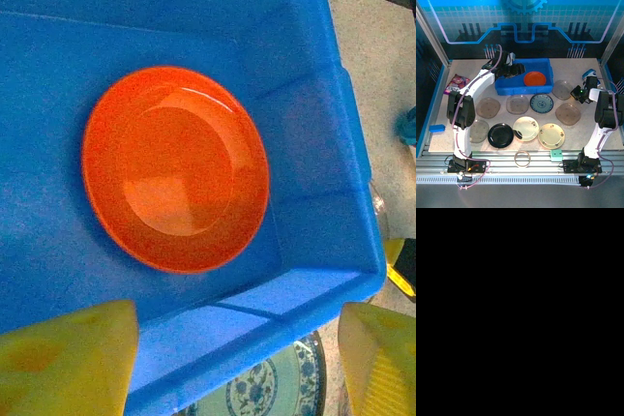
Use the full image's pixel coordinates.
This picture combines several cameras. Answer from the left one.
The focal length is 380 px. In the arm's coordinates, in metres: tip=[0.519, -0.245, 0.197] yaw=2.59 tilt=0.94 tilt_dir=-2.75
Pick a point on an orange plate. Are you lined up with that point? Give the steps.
Orange plate: at (176, 169)
Where the gripper would land, going straight down: (57, 293)
Error right in the picture: about 0.073 m
Error up in the picture: about 0.088 m
Picture right, in the arm's axes = (cos(yaw), sin(yaw)) = (cos(2.59), sin(2.59)) = (-0.852, 0.524)
Picture up, in the arm's axes = (-sin(yaw), cos(yaw)) = (-0.524, -0.852)
Move = error right * picture right + error up * picture up = 0.073 * (-0.852, 0.524) + 0.088 * (-0.524, -0.852) = (-0.108, -0.037) m
New position = tip + move = (0.519, -0.245) + (-0.108, -0.037) = (0.411, -0.282) m
Distance to move = sqrt((-0.108)^2 + (-0.037)^2) = 0.114 m
Lined up (within 0.02 m)? 0.114 >= 0.02, so no
